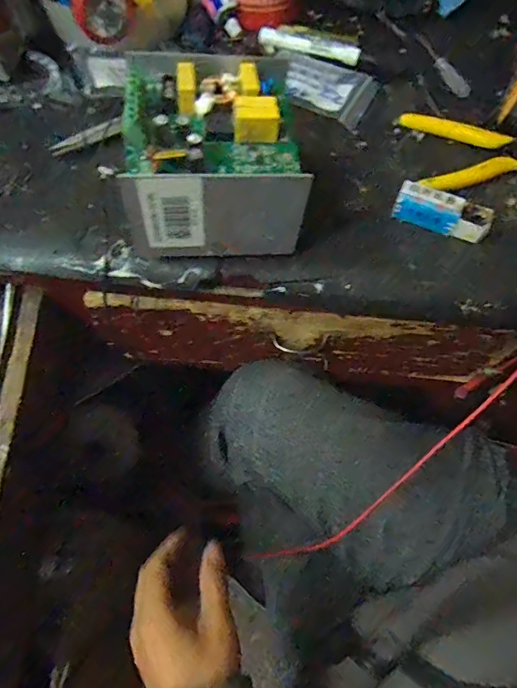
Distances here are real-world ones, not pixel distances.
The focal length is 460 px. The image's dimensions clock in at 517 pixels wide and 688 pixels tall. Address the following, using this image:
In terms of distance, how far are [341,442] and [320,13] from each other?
43.6 centimetres

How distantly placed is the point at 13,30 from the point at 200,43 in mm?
158

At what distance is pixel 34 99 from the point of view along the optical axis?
387 mm

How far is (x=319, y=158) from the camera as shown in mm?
380

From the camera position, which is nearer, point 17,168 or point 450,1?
point 17,168

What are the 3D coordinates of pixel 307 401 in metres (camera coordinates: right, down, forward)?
(0.047, 0.055, 0.433)

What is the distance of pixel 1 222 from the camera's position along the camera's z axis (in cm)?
34.0

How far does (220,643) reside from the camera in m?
0.316

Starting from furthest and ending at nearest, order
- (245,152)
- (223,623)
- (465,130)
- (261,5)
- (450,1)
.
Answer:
1. (450,1)
2. (261,5)
3. (465,130)
4. (223,623)
5. (245,152)

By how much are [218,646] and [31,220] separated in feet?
1.091

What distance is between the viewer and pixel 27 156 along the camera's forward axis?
364mm

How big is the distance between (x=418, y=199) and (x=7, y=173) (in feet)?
1.033

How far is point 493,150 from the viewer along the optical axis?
1.266 ft

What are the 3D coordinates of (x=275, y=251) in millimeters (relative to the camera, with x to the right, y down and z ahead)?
(11, -64, 316)

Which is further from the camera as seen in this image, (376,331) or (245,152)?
(376,331)

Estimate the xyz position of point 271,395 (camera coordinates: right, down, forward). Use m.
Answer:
(0.013, 0.049, 0.431)

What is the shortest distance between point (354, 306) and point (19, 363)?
0.897 ft

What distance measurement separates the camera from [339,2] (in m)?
0.469

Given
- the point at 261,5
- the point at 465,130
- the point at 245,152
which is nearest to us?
the point at 245,152

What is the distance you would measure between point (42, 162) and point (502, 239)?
365 millimetres

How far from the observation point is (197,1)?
0.445 meters

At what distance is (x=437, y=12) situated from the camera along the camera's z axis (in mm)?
483

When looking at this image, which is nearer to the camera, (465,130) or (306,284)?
(306,284)
